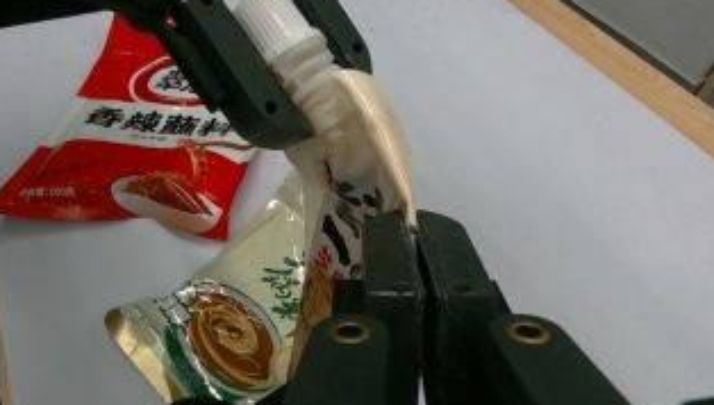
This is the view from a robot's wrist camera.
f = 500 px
Is pixel (417,226) set back farther from the camera than pixel (537,237)?
Answer: Nope
Pixel (69,23) — depth?
Answer: 45.5 cm
I need to know which of pixel (519,149) and pixel (201,244) is farther from the camera.
Answer: Pixel (519,149)
How far does the camera sit from pixel (603,128)?
Answer: 40.4 cm
Pixel (603,210) is how far from the camera?
Answer: 34.8 cm
distance from pixel (537,237) to pixel (519,149)?
Answer: 8.5 cm
